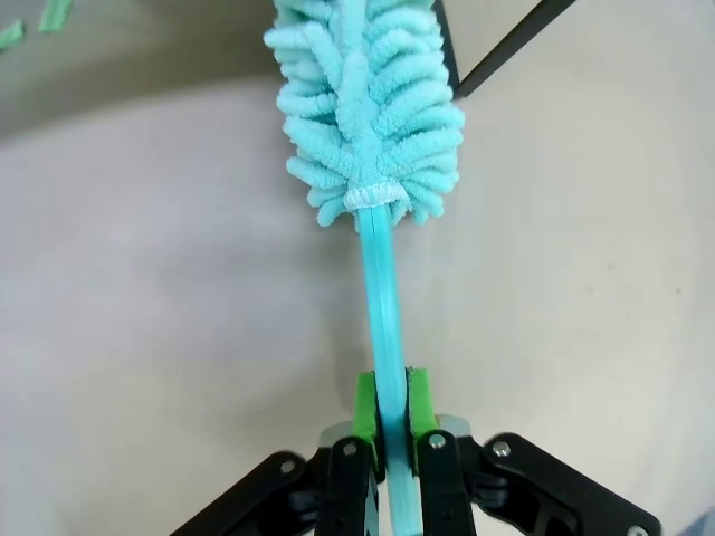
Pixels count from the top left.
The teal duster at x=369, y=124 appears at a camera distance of five inches.
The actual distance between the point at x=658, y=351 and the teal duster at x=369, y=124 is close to eleven inches.
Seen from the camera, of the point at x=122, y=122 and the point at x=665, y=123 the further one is the point at x=665, y=123.
